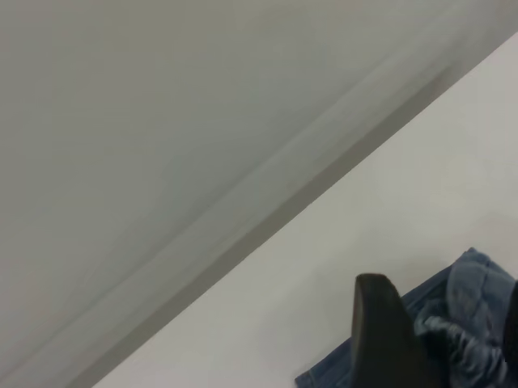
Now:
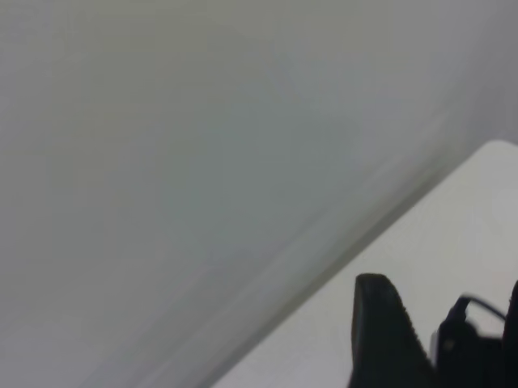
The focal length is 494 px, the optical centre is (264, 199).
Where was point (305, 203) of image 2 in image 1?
[302, 92]
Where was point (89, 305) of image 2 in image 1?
[13, 218]
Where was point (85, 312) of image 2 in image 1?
[8, 226]
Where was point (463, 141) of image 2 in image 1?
[488, 26]
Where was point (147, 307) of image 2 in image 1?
[97, 219]
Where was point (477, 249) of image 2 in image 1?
[498, 156]
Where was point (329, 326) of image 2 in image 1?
[320, 242]
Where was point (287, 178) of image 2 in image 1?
[284, 55]
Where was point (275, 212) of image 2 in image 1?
[265, 103]
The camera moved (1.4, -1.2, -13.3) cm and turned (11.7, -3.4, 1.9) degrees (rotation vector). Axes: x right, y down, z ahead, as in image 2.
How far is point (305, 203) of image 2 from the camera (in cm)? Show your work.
In image 1: (302, 92)
Lens distortion: small
Corrected for the turn = (302, 92) rotated by (-11.7, 3.4, -1.9) degrees = (329, 193)
Shift in x = 329 - 305 = 24 px
Pixels from centre = 329 - 264 = 65 px
Depth = (focal length * move right - pixels from centre * move ahead) / shift = (494 * 1.4 - 65 * (-13.3)) / 24 = (691.6 - (-864.5)) / 24 = 1556.1 / 24 = 64.8 cm
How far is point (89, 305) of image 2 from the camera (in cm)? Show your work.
In image 1: (13, 218)
Lens distortion: small
Corrected for the turn = (13, 218) rotated by (-11.7, 3.4, -1.9) degrees = (44, 327)
Shift in x = 44 - 89 = -45 px
Pixels from centre = 44 - 264 = -220 px
Depth = (focal length * move right - pixels from centre * move ahead) / shift = (494 * 1.4 - (-220) * (-13.3)) / (-45) = (691.6 - 2926) / (-45) = -2234.4 / (-45) = 49.7 cm
